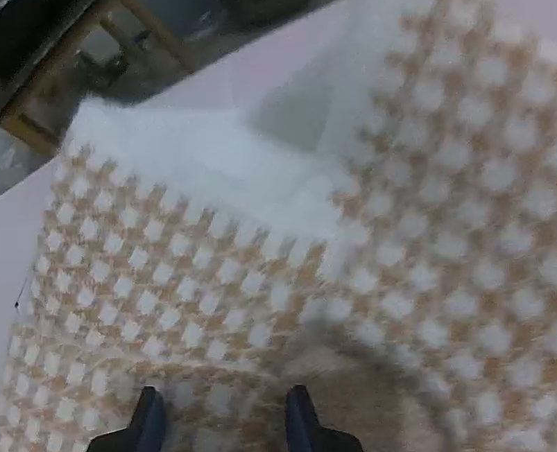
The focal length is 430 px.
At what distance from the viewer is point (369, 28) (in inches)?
4.20

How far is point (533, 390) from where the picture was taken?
0.088 m

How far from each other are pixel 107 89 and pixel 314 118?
1.286 m

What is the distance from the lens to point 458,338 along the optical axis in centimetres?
10.2

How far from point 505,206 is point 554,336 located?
34 millimetres

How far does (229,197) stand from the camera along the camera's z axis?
0.470 ft

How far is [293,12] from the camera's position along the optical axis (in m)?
1.176

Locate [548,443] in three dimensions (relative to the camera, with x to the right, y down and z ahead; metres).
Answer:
(0.073, 0.052, 0.085)

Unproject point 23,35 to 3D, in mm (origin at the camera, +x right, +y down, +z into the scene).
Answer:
(-532, -447, 753)

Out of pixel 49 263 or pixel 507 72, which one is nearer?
pixel 507 72

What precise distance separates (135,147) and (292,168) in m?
0.061

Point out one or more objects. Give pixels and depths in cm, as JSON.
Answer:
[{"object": "houndstooth sweater", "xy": [460, 272], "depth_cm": 10.2}]

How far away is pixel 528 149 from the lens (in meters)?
0.089

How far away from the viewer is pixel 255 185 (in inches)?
5.63

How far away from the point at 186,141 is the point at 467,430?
0.139 meters

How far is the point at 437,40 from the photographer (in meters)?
0.097

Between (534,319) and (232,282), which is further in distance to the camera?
(232,282)
